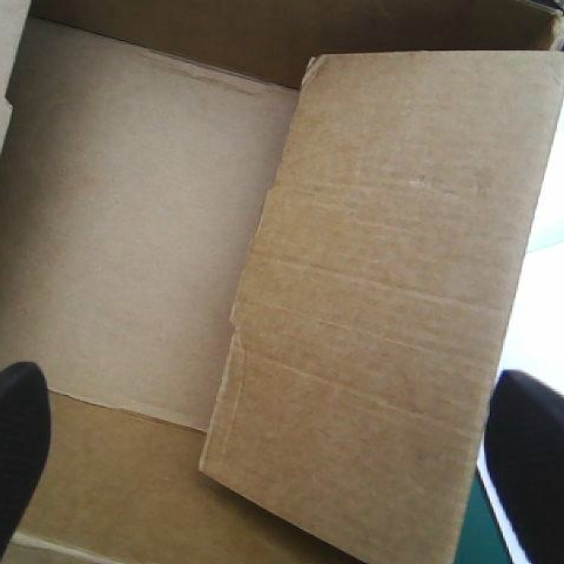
Prompt: Suppose you drive the end effector forward by 10 cm. Would you still come up short of the brown cardboard box located at <101, 269>?
Response: yes

Prompt: What's the lateral misalignment of the brown cardboard box located at <101, 269> relative to the jaws? No need to be exact.
Response: left 8 cm

